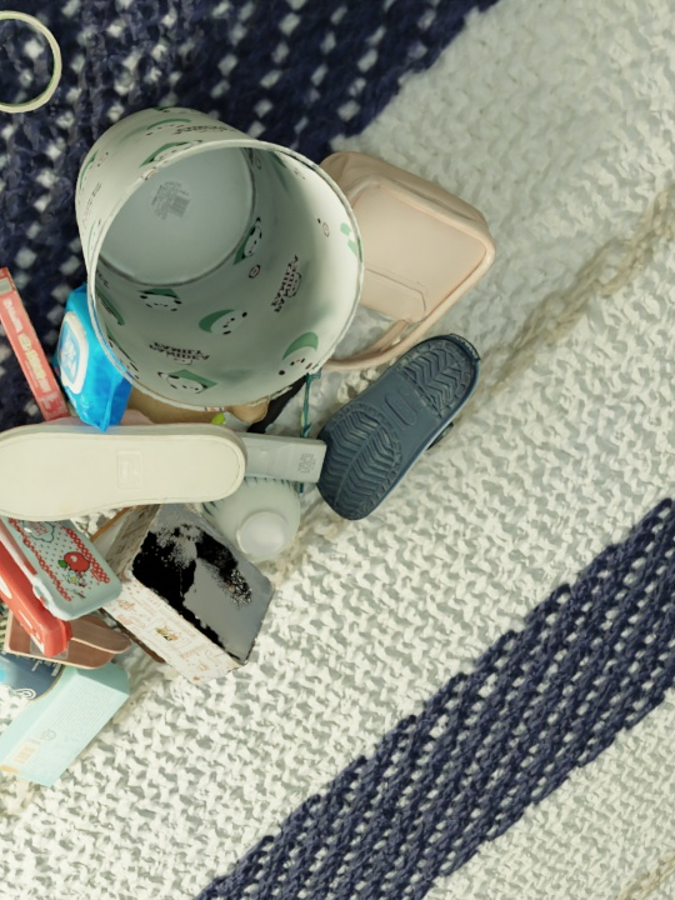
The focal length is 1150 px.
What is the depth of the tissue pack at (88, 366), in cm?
110.4
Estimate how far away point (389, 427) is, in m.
1.232
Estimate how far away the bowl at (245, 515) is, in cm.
130.1
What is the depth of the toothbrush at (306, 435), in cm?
128.0
